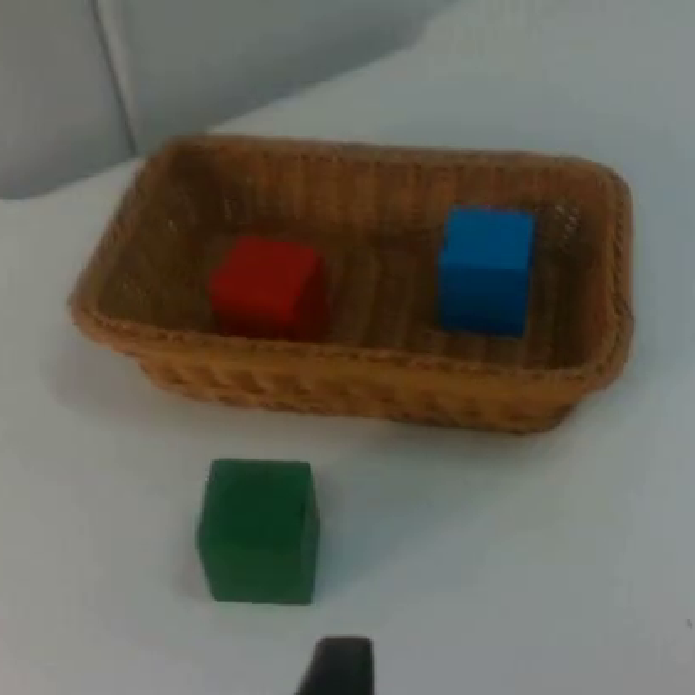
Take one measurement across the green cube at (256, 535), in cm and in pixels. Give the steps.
Actual size ≈ 6.8 cm
Edges: (254, 603), (260, 460)
Size in the image = √((260 − 254)² + (603 − 460)²) = 143 px
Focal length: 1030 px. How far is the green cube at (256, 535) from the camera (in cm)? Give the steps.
Depth = focal length × actual size / size in the image = 1030 × 6.8 / 143 = 49.0 cm
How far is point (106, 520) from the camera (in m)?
0.534
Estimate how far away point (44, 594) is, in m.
0.505
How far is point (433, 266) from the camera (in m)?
0.646
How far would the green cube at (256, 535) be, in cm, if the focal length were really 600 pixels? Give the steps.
Depth = focal length × actual size / size in the image = 600 × 6.8 / 143 = 28.5 cm
